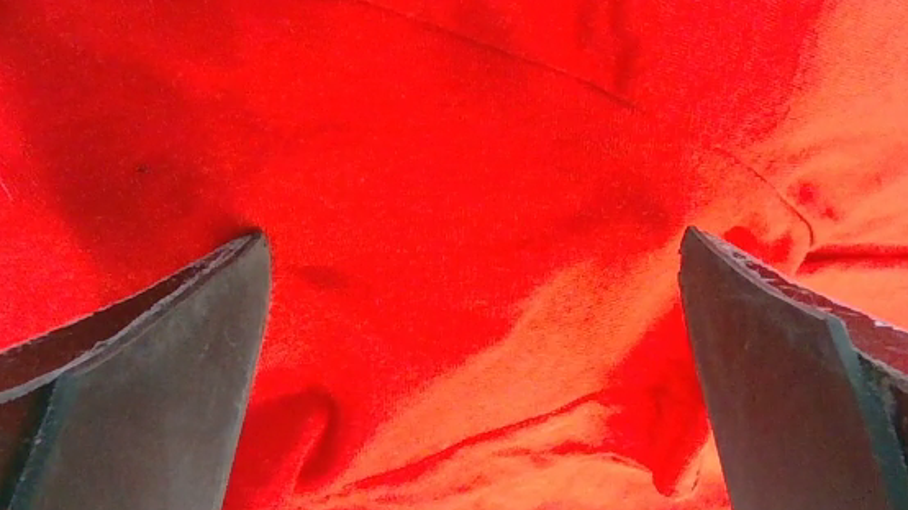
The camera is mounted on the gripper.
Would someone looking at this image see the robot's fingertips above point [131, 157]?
no
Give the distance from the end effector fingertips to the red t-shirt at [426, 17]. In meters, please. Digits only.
0.050
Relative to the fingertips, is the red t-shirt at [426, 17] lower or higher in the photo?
higher
